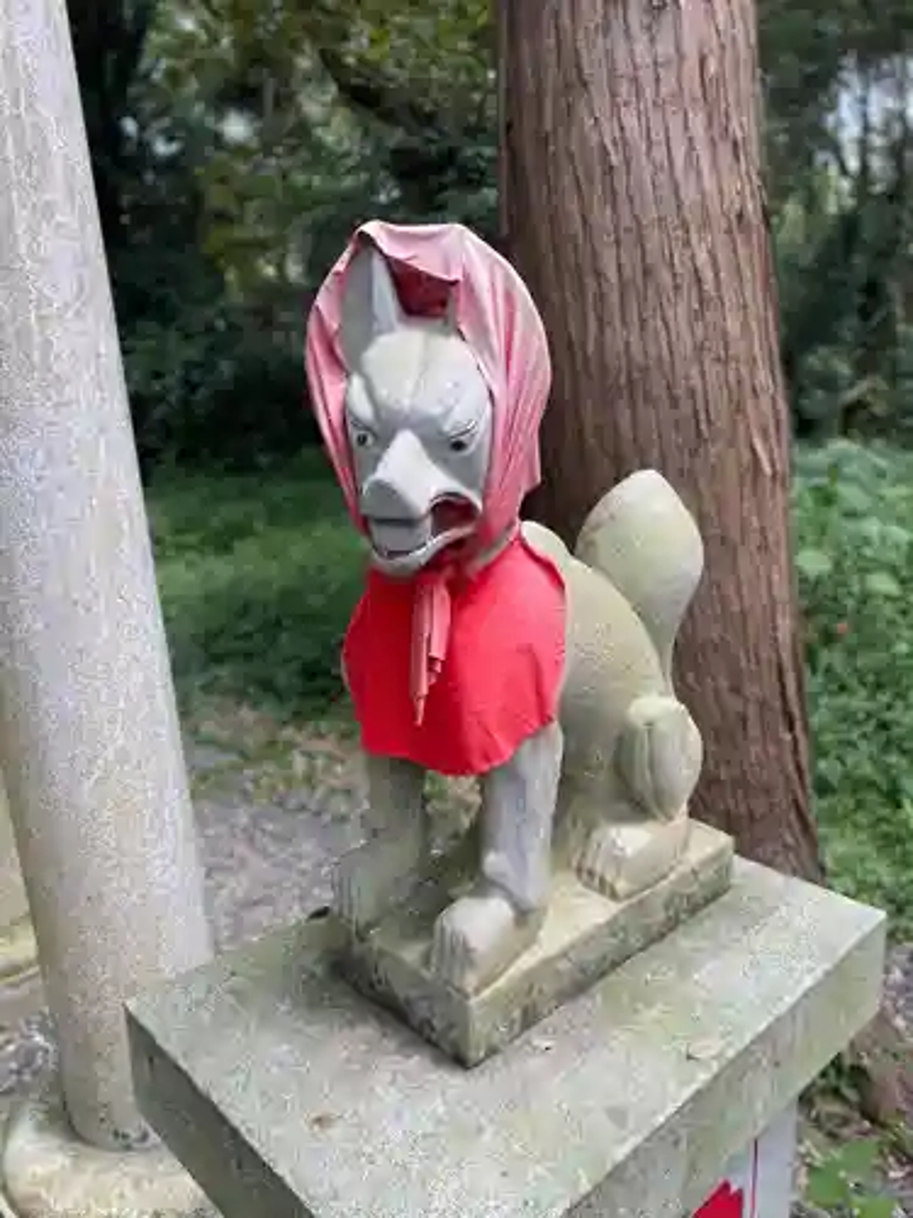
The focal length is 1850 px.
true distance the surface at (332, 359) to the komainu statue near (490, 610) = 0.7 feet
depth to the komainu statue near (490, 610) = 4.2 feet
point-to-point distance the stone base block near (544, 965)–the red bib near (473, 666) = 0.8 feet
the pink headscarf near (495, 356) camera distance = 3.9 feet
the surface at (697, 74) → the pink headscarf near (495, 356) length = 2.2 feet
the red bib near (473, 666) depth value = 4.2 feet
